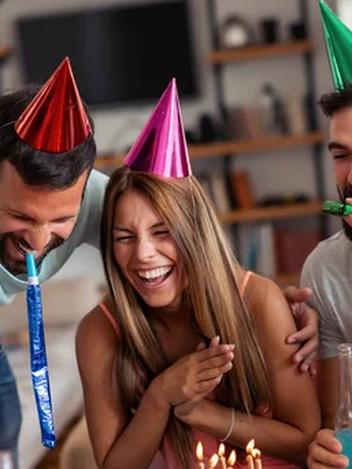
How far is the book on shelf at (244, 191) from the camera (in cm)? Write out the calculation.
Endpoints: (237, 169), (248, 209)
Actual size: about 25.8 cm
Apparent size = sqrt((248 - 237)^2 + (209 - 169)^2) = 41 px
Focal length: about 1010 px
Depth = focal length * actual size / apparent size = 1010 * 25.8 / 41 = 635.6 cm
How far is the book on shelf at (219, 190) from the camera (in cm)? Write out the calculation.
Endpoints: (213, 171), (225, 213)
Actual size: about 27.6 cm
Apparent size = sqrt((225 - 213)^2 + (213 - 171)^2) = 44 px
Depth = focal length * actual size / apparent size = 1010 * 27.6 / 44 = 633.5 cm
